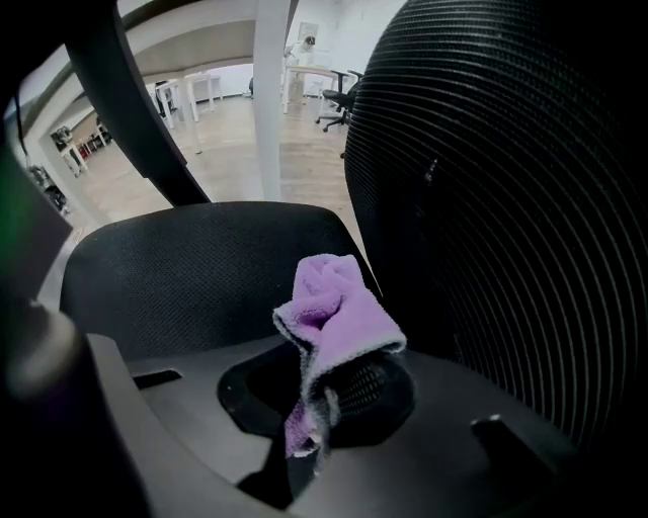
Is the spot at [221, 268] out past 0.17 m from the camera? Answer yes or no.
no
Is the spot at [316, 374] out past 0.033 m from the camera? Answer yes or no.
yes
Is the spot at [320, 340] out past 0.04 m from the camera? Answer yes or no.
yes
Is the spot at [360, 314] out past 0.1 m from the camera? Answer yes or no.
no
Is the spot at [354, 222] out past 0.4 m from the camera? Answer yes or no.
yes
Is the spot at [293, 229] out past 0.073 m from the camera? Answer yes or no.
yes
